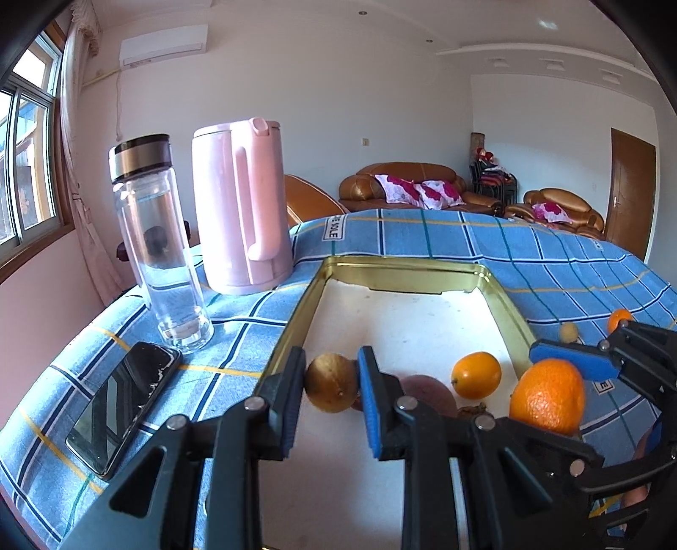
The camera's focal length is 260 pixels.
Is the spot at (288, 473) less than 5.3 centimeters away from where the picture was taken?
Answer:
No
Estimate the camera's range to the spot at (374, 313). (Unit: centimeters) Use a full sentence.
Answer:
The estimated depth of the spot at (374, 313) from the camera is 27.5 centimeters.
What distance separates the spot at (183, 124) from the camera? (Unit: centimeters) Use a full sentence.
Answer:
The spot at (183, 124) lies at roughly 160.7 centimeters from the camera.
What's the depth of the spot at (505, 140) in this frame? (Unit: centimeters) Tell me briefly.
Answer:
The depth of the spot at (505, 140) is 302.5 centimeters.
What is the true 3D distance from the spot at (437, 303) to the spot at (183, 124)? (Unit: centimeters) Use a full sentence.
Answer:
In the real scene, the spot at (437, 303) and the spot at (183, 124) are separated by 238.8 centimeters, point to point.
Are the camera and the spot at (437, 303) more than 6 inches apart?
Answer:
Yes
